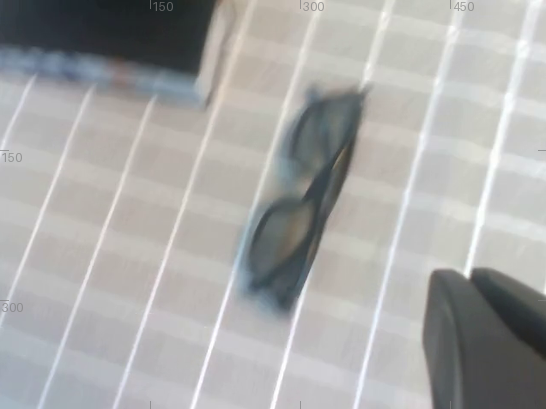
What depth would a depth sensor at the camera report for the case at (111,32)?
36.0 cm
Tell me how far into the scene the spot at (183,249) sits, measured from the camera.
35.6 cm
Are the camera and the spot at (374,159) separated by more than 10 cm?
yep
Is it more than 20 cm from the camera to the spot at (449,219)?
yep
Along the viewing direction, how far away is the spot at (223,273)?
34.9 cm
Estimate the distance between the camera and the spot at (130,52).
35.6 cm
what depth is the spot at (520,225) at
33.6 cm
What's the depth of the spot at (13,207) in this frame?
37.5 cm
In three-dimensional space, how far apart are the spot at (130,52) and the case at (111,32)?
2.1 cm
